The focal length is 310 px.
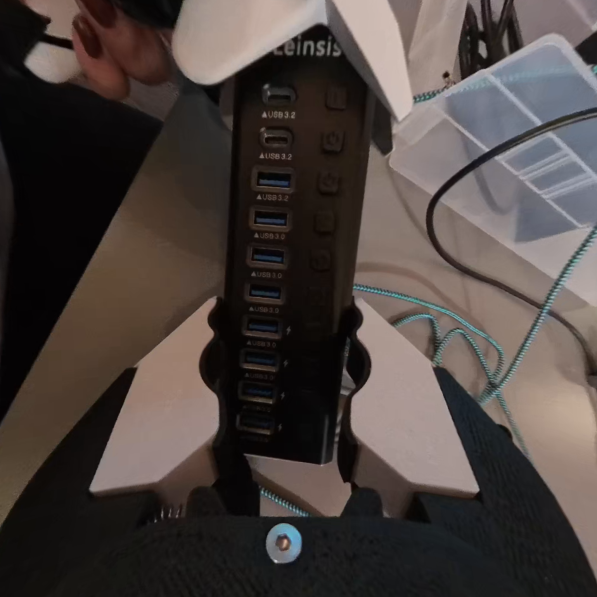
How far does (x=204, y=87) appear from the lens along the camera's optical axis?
0.516 feet

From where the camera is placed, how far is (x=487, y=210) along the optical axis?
0.788ft

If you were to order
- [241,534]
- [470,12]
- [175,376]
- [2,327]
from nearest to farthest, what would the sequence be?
[241,534] < [175,376] < [2,327] < [470,12]

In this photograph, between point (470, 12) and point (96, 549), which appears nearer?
point (96, 549)

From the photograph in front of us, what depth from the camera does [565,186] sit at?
199 millimetres

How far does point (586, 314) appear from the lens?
1.018 feet

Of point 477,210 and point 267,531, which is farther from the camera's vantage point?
point 477,210

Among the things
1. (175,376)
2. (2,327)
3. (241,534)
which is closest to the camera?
(241,534)

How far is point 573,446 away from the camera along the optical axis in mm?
263

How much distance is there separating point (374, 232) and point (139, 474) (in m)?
0.19

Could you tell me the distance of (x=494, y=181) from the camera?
21.2 cm

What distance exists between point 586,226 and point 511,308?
0.07 metres

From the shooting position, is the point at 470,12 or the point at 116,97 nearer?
the point at 116,97

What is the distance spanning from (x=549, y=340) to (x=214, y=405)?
311 mm

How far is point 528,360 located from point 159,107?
1.166 ft

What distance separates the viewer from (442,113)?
181 mm

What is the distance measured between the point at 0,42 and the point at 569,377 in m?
0.42

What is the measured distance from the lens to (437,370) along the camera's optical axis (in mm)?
91

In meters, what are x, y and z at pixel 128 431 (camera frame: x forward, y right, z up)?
(0.069, -0.040, -0.032)

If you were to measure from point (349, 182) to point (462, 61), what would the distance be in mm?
162

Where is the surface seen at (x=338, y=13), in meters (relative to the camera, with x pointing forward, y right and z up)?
(0.098, 0.011, 0.079)

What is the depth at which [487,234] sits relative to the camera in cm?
26.5

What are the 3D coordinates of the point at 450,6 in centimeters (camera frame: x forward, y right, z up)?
(20.7, 8.9, 16.9)
